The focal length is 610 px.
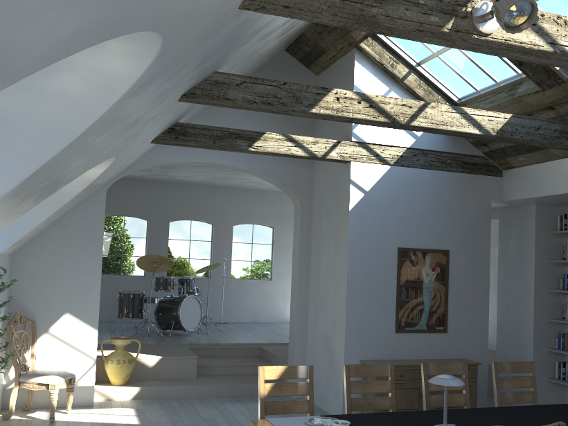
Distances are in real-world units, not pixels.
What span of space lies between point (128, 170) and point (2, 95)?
16.0 feet

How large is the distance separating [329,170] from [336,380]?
268 cm

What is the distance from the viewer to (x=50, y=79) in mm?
2941

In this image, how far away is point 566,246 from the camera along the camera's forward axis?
8135 mm

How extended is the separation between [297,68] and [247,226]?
223 inches

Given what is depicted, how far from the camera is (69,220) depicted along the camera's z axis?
7557 millimetres

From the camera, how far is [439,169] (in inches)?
307

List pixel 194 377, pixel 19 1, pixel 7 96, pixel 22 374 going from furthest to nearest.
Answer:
pixel 194 377, pixel 22 374, pixel 7 96, pixel 19 1

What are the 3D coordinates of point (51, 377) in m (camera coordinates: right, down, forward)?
(-2.54, 1.81, 6.75)

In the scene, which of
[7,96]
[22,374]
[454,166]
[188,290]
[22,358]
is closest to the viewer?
[7,96]

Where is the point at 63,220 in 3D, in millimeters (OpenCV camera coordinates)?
(-2680, 94, 7537)

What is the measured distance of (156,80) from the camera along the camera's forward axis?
3.35 metres

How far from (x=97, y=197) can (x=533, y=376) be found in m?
5.35

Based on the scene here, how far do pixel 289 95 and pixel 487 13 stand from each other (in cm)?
208

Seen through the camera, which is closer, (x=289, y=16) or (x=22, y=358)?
(x=289, y=16)

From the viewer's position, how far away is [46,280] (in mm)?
7432

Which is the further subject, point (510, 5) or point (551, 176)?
point (551, 176)

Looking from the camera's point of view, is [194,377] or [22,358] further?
[194,377]

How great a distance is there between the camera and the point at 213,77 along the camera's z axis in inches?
193

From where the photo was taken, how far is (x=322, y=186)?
27.0 feet

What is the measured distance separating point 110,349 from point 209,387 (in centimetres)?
175

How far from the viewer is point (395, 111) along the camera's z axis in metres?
5.41

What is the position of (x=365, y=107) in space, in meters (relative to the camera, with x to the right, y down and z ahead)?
(0.71, -0.91, 5.32)
